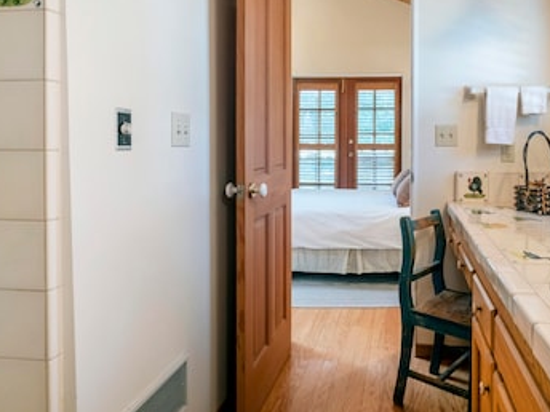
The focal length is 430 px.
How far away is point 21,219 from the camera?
1041 mm

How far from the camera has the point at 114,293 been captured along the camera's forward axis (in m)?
1.21

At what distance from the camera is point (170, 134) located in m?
1.43

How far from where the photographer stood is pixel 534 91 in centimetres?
183

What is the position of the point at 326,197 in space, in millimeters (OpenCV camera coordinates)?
(531, -97, 4147)

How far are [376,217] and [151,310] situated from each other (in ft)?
7.33

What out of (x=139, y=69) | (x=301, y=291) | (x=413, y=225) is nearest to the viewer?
(x=139, y=69)

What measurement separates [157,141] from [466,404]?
1.65 m

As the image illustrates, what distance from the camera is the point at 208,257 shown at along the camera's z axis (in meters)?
1.74

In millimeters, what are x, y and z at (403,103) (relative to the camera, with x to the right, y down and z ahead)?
(1708, -1365, 5299)

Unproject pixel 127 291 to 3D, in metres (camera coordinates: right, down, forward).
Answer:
(-0.37, 0.21, 1.26)

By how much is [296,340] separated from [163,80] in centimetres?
172

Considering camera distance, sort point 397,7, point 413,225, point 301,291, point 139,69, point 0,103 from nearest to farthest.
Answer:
point 0,103
point 139,69
point 413,225
point 301,291
point 397,7

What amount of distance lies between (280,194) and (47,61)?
1.27 metres

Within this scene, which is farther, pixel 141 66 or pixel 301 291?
pixel 301 291

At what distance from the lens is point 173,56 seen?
4.63ft

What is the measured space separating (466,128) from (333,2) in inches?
159

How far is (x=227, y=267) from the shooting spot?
194cm

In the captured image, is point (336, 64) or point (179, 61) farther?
point (336, 64)

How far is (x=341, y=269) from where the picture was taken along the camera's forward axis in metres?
3.40

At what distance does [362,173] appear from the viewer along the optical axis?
5.56 m

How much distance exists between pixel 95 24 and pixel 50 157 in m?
0.33

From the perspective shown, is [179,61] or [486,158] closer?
[179,61]
